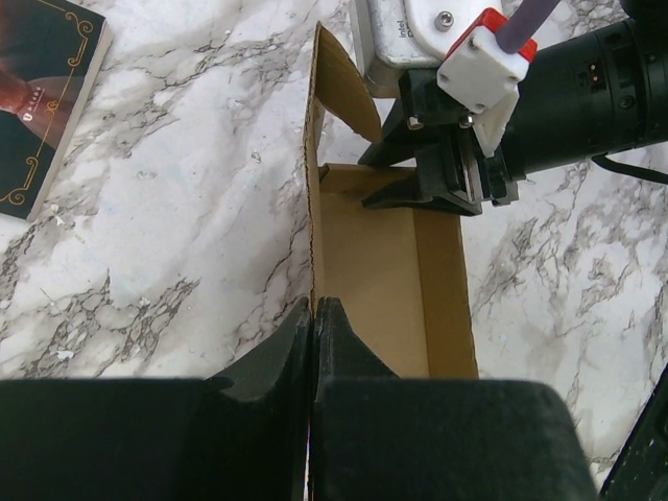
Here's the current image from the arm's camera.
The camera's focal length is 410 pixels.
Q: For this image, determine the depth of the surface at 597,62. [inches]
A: 6.7 inches
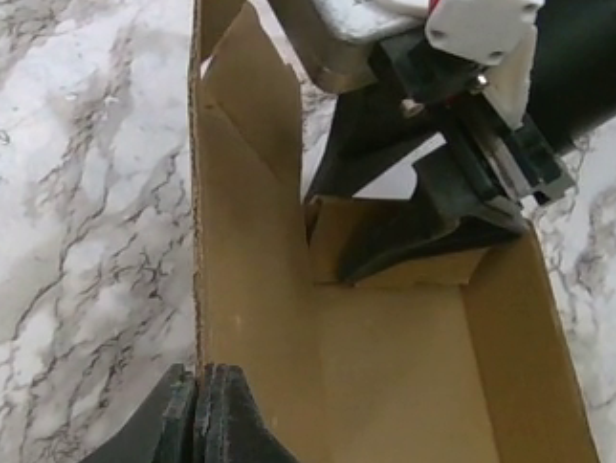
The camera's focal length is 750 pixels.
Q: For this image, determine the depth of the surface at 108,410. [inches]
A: 11.5 inches
